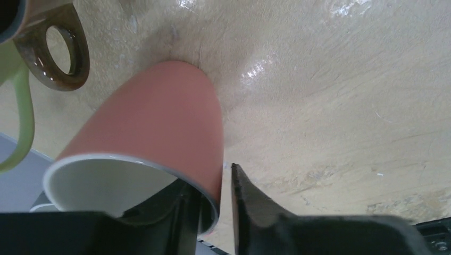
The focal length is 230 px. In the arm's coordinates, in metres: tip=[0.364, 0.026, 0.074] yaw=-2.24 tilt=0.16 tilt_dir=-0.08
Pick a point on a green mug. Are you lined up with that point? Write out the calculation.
Green mug: pixel (21, 111)
Where the gripper would land: (216, 166)
Error right in the image ≈ -0.138 m
Error up in the image ≈ 0.021 m
Image right, in the arm's axes = (cos(yaw), sin(yaw)) = (cos(-2.24), sin(-2.24)) = (-0.620, -0.784)
Image up, in the arm's axes = (-sin(yaw), cos(yaw)) = (0.784, -0.620)
Move = error right × image right + error up × image up = -0.138 × (-0.620, -0.784) + 0.021 × (0.784, -0.620) = (0.102, 0.095) m
Goal = tip + move = (0.364, 0.026) + (0.102, 0.095) = (0.466, 0.121) m
Distance to move = √(0.102² + 0.095²) = 0.139 m
Lined up (within 0.02 m)? 0.139 ≥ 0.02, so no
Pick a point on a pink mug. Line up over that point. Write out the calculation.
Pink mug: pixel (159, 122)
Where the gripper would land: (216, 166)
Error right in the image ≈ -0.022 m
Error up in the image ≈ 0.050 m
Image right, in the arm's axes = (cos(yaw), sin(yaw)) = (cos(-2.24), sin(-2.24)) = (-0.620, -0.784)
Image up, in the arm's axes = (-sin(yaw), cos(yaw)) = (0.784, -0.620)
Move = error right × image right + error up × image up = -0.022 × (-0.620, -0.784) + 0.050 × (0.784, -0.620) = (0.053, -0.014) m
Goal = tip + move = (0.364, 0.026) + (0.053, -0.014) = (0.417, 0.012) m
Distance to move = √(0.053² + (-0.014)²) = 0.055 m
Already lined up (within 0.02 m)? 0.055 ≥ 0.02, so no
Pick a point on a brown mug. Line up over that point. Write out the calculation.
Brown mug: pixel (39, 57)
Where the gripper would land: (216, 166)
Error right in the image ≈ -0.067 m
Error up in the image ≈ 0.077 m
Image right, in the arm's axes = (cos(yaw), sin(yaw)) = (cos(-2.24), sin(-2.24)) = (-0.620, -0.784)
Image up, in the arm's axes = (-sin(yaw), cos(yaw)) = (0.784, -0.620)
Move = error right × image right + error up × image up = -0.067 × (-0.620, -0.784) + 0.077 × (0.784, -0.620) = (0.102, 0.005) m
Goal = tip + move = (0.364, 0.026) + (0.102, 0.005) = (0.466, 0.031) m
Distance to move = √(0.102² + 0.005²) = 0.102 m
Already lined up (within 0.02 m)? 0.102 ≥ 0.02, so no
